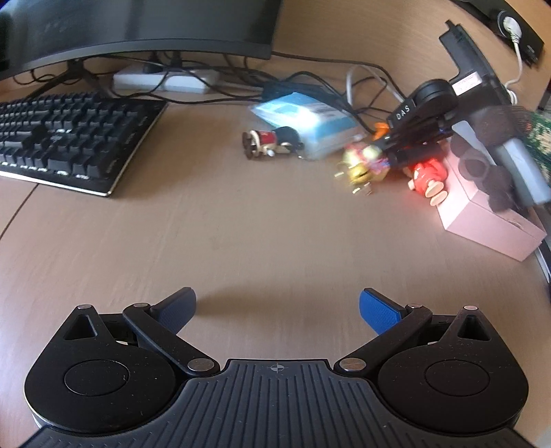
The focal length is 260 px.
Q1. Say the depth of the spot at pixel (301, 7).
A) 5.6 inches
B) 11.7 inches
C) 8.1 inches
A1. B

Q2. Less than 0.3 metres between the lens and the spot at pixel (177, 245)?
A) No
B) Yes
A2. B

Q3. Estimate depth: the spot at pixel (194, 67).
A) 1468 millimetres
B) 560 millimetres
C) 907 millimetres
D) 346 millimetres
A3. D

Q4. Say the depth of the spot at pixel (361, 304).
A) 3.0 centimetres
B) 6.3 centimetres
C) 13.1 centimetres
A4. C

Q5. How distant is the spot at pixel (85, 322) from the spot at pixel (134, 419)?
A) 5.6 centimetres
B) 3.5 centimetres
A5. A

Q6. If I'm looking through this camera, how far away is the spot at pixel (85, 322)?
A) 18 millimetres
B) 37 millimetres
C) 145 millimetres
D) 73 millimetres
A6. D

